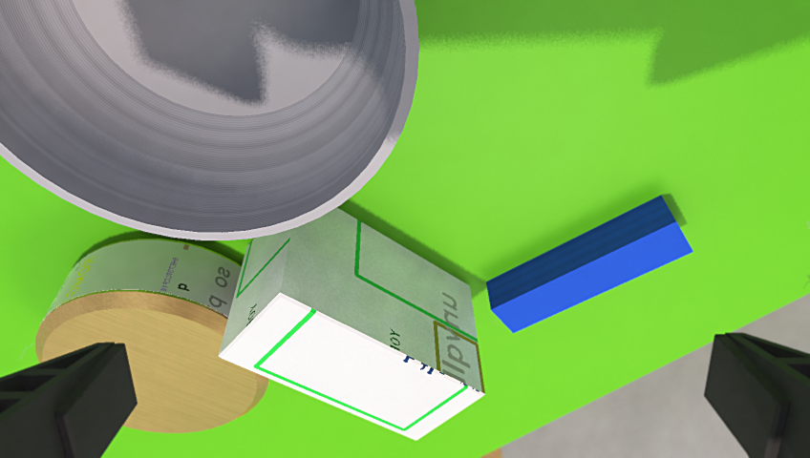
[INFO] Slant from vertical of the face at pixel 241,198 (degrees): 6
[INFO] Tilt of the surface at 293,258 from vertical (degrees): 0
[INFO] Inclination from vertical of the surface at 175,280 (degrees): 0
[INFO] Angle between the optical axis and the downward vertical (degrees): 40
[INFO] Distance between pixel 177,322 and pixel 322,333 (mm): 57
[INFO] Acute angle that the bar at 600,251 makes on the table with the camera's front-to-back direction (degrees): 55
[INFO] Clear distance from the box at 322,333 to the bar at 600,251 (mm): 7
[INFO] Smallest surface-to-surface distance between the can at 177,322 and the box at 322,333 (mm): 7
